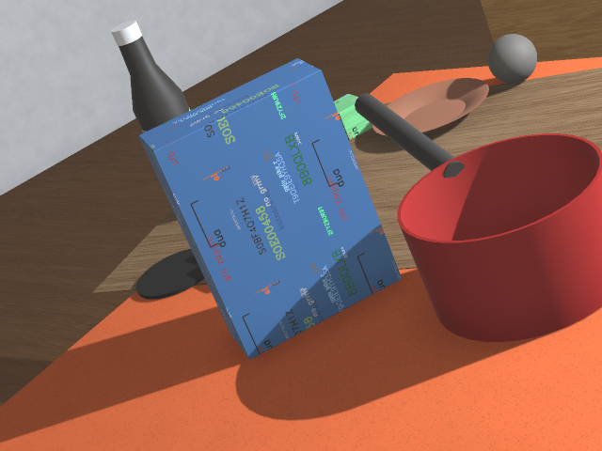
How much farther off is the plate located at (439, 103) than the spot at (352, 193) (cm)?
37.0
What is the distance between the camera and the box located at (273, 205) (cm)?
102.4
Find the depth of the ball located at (512, 58). Report lengths in cm.
135.9
